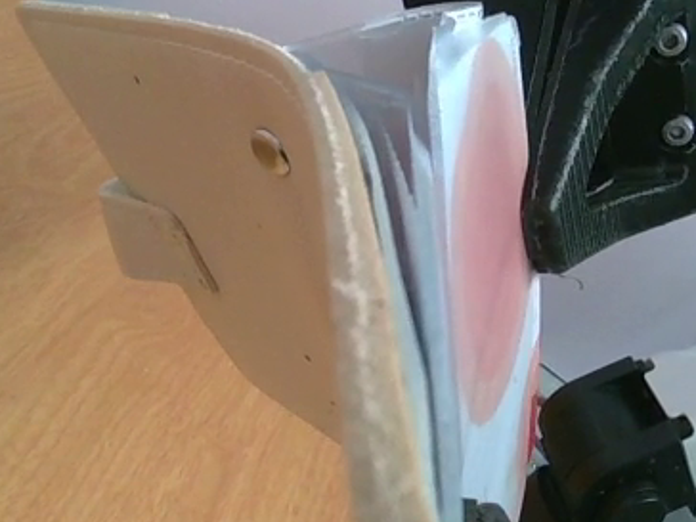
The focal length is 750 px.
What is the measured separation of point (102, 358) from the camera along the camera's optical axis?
397 mm

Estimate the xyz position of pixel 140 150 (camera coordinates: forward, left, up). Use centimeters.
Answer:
(13.5, 3.6, 1.9)

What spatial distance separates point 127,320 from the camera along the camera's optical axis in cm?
42.9

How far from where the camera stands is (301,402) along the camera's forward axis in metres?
0.158

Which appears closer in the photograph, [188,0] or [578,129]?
[578,129]

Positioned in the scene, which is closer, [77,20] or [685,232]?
[77,20]

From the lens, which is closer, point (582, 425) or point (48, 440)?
point (48, 440)

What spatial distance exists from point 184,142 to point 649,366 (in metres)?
0.350

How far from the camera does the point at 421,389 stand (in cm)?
8.2

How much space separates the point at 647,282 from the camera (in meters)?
0.696

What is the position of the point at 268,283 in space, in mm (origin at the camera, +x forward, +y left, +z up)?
(134, 14, -4)

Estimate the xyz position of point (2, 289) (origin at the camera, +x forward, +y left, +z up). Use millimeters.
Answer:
(390, 170, -15)

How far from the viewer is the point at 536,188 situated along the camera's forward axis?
0.408 ft

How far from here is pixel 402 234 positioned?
90 mm

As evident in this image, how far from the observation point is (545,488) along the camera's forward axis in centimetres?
42.0

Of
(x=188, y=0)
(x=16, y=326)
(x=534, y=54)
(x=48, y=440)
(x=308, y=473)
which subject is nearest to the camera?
(x=534, y=54)

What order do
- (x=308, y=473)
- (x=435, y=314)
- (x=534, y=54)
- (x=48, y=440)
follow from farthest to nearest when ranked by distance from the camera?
(x=308, y=473) → (x=48, y=440) → (x=534, y=54) → (x=435, y=314)

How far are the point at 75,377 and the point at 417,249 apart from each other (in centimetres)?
32.4

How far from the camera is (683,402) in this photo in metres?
0.380

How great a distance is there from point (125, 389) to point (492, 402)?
1.013 ft

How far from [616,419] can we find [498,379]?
308 mm

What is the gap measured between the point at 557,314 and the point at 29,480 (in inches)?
20.86

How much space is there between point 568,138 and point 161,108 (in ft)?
0.221
